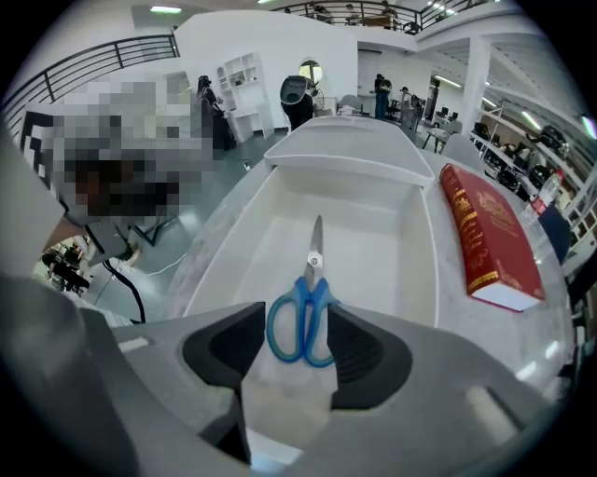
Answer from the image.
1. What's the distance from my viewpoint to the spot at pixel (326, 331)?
4.4 in
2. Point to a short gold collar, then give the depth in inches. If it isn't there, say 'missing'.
missing
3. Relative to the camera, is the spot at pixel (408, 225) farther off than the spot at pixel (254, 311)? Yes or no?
yes
